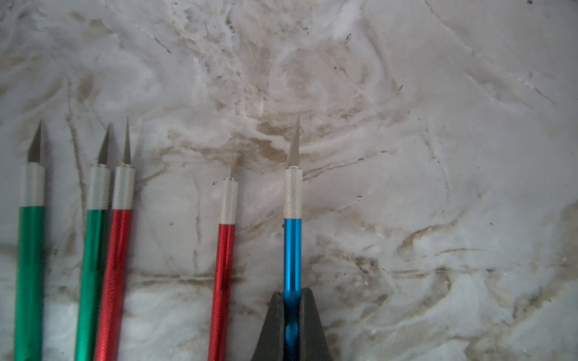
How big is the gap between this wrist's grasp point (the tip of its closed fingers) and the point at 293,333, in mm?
13

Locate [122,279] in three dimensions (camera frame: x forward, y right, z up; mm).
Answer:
(99, -80, -42)

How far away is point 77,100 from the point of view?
10.9cm

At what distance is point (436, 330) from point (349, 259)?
1.99 inches

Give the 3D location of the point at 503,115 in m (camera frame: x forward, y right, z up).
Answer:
(0.104, 0.111, 0.035)

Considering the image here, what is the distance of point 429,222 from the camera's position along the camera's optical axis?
0.100m

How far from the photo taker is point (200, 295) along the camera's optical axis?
0.325 feet

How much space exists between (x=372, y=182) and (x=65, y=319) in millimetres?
164

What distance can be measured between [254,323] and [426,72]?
0.147 m

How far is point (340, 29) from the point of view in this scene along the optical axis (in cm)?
11.0

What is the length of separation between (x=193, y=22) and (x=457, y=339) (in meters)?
0.202

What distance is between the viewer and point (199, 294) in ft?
0.325

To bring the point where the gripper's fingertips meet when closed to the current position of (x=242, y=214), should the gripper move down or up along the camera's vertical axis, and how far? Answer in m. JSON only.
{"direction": "up", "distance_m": 0.038}

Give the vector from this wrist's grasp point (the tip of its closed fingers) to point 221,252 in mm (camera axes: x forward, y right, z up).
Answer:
(0, -30, 22)

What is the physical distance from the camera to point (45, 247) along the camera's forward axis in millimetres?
103

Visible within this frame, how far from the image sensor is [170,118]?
107 mm

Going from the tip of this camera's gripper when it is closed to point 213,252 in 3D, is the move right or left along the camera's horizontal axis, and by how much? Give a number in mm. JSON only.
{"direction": "left", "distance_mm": 36}

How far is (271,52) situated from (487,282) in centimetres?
15.3

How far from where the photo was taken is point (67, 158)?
0.107 meters

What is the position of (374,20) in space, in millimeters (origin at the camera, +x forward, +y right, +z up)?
(110, 48, 84)

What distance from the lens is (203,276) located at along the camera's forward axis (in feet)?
0.327

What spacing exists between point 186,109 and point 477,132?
0.495 feet
